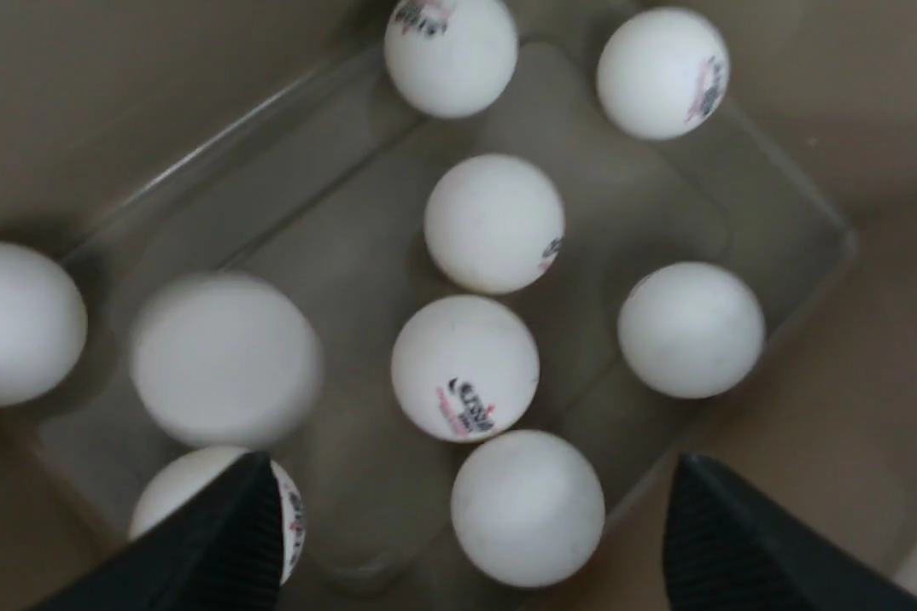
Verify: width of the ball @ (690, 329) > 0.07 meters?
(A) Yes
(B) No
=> B
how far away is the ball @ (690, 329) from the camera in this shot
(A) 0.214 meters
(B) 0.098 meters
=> A
